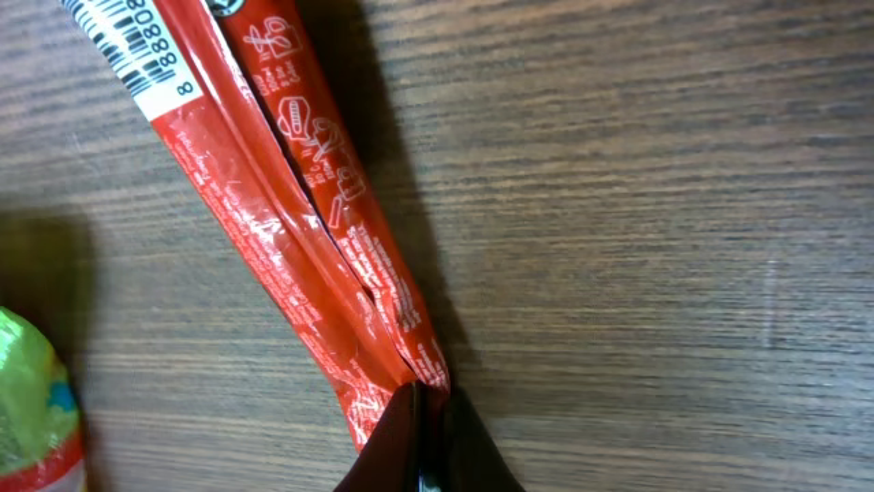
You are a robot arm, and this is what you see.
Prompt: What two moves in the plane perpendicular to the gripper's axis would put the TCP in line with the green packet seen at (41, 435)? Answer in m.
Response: Left 0.113 m / down 0.031 m.

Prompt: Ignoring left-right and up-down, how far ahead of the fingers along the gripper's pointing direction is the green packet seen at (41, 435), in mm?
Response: 20 mm.

